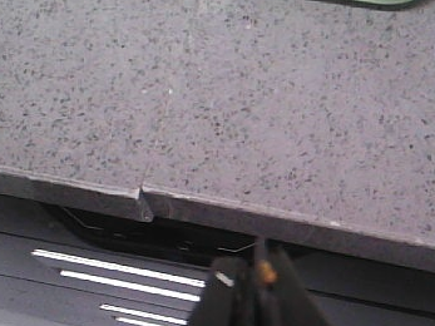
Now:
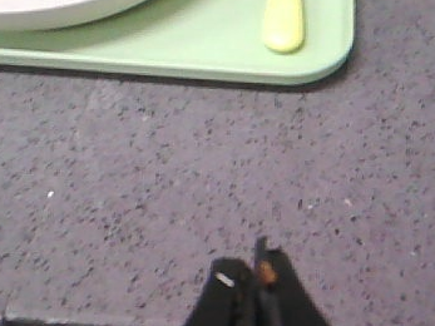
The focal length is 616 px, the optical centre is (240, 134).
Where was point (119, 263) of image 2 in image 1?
[229, 156]
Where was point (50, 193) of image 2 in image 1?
[170, 90]
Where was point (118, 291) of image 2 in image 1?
[227, 179]
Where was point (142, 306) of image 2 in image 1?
[247, 192]
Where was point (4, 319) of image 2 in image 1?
[141, 191]
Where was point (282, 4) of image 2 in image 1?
out of view
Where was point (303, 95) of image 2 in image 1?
[394, 14]
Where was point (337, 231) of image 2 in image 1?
[411, 146]
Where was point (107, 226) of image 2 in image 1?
[218, 124]
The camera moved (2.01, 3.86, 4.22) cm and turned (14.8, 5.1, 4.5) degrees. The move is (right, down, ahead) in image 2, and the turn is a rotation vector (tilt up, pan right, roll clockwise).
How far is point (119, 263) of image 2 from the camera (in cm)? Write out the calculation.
In image 1: (229, 156)
Lens distortion: small
Without the rotation = (229, 156) rotated by (-14.8, -5.1, -4.5) degrees = (180, 324)
Disparity in x = 180 − 119 = 61 px
Pixels from centre = 180 − 240 = -60 px
Depth = (focal length × move right − pixels from centre × move ahead) ÷ disparity = (616 × 2.01 − (-60) × 4.22) ÷ 61 = (1238.16 − (-253.2)) ÷ 61 = 1491.36 ÷ 61 = 24.4 cm
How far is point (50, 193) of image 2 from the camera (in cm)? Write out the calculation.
In image 1: (170, 90)
Lens distortion: small
Without the rotation = (170, 90) rotated by (-14.8, -5.1, -4.5) degrees = (115, 259)
Disparity in y = 259 − 193 = 66 px
Pixels from centre = 259 − 134 = 125 px
Depth = (focal length × move down − pixels from centre × move ahead) ÷ disparity = (616 × 3.86 − 125 × 4.22) ÷ 66 = (2377.76 − 527.5) ÷ 66 = 1850.26 ÷ 66 = 28.0 cm
